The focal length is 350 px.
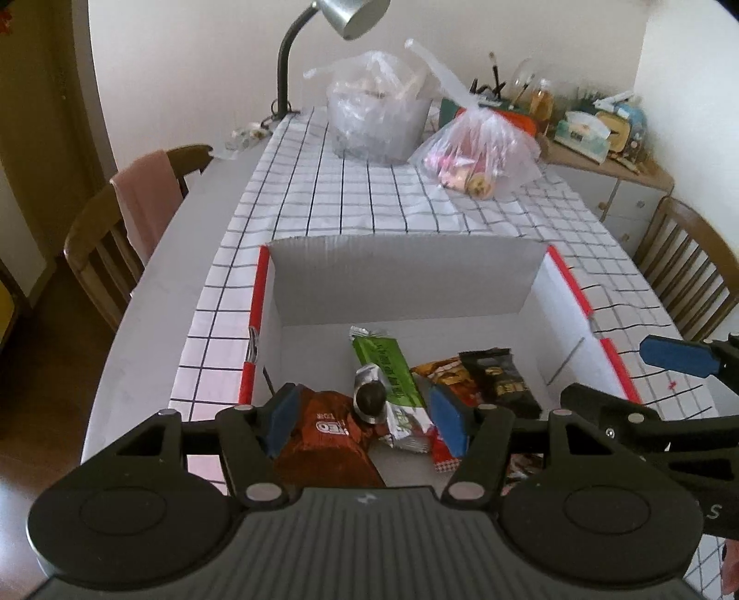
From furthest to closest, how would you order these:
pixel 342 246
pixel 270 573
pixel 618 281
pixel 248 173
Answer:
pixel 248 173 > pixel 618 281 > pixel 342 246 > pixel 270 573

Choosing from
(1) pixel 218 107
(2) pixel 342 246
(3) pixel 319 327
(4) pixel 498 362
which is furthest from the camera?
(1) pixel 218 107

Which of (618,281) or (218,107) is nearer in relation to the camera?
(618,281)

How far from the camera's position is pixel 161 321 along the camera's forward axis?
0.34 m

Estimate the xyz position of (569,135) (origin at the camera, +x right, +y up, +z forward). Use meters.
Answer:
(0.566, 0.479, 0.755)

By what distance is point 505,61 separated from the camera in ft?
2.51

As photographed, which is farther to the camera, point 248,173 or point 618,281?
point 248,173

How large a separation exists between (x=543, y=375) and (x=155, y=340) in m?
0.41

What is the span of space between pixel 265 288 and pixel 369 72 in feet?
1.73

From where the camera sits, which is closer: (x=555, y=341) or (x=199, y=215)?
(x=555, y=341)

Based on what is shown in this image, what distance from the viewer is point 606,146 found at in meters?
0.71

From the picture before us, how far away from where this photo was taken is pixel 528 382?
0.32 m

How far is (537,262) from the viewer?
1.040ft

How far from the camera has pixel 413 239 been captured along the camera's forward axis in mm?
292

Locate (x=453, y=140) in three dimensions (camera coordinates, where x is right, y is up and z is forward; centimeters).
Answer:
(14.8, 28.3, 52.4)

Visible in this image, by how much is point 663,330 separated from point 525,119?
17.67 inches

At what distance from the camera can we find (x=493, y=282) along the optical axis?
33.4 centimetres

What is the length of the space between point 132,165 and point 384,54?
55.4 centimetres

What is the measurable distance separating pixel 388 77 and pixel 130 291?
0.69 m

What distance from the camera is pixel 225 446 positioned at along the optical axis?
0.07 m

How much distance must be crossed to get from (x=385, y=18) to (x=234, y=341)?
0.89 meters

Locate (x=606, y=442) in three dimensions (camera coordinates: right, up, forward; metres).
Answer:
(0.061, -0.034, 0.067)

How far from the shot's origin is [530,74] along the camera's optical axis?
0.74 metres
